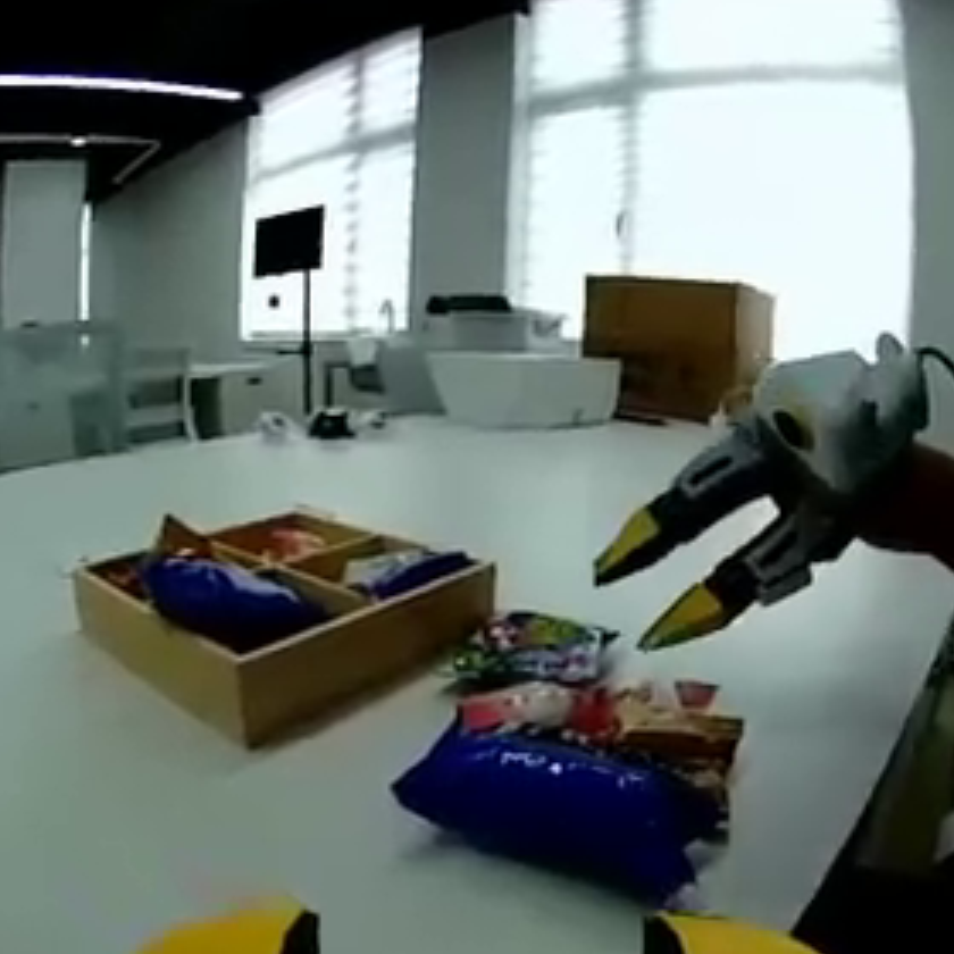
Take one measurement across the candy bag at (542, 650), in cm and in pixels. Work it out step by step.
Real size ~ 8.4 cm
Opposite edges: (461, 650), (611, 650)
Apparent size = 611 - 461 = 150 px
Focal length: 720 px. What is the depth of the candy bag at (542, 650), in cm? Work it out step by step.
Distance = focal length * real size / apparent size = 720 * 8.4 / 150 = 40.3 cm
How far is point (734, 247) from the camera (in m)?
2.294
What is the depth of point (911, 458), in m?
0.341
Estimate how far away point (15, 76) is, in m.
2.571
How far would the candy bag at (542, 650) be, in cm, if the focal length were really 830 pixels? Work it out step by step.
Distance = focal length * real size / apparent size = 830 * 8.4 / 150 = 46.5 cm
